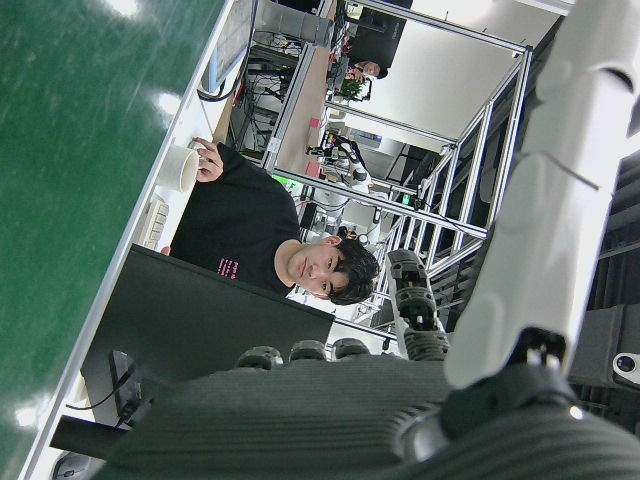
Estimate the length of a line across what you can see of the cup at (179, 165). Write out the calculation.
Real size ≈ 7.7 cm
Edge pixels: (172, 188), (186, 148)
Apparent size = √((186 - 172)² + (188 - 148)²) = 42 px
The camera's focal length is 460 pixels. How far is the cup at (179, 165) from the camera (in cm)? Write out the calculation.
Depth = focal length · real size / apparent size = 460 · 7.7 / 42 = 84.3 cm
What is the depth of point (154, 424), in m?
0.098
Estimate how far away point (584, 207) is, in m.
0.090
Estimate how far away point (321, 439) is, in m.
0.093
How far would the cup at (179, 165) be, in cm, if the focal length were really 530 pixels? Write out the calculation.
Depth = focal length · real size / apparent size = 530 · 7.7 / 42 = 97.2 cm
